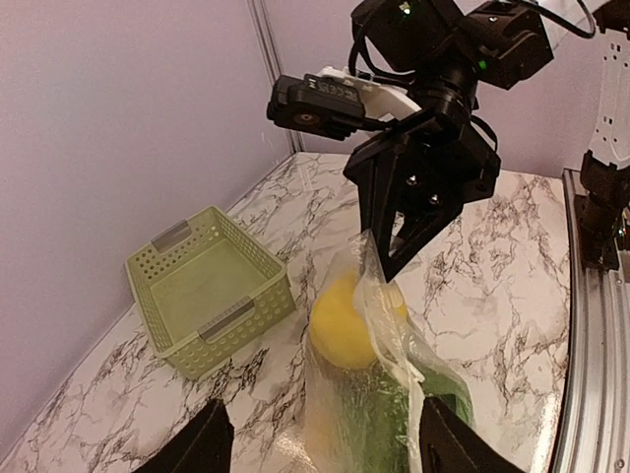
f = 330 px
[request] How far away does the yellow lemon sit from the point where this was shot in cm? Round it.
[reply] 21
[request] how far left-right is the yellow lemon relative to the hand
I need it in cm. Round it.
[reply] right 1
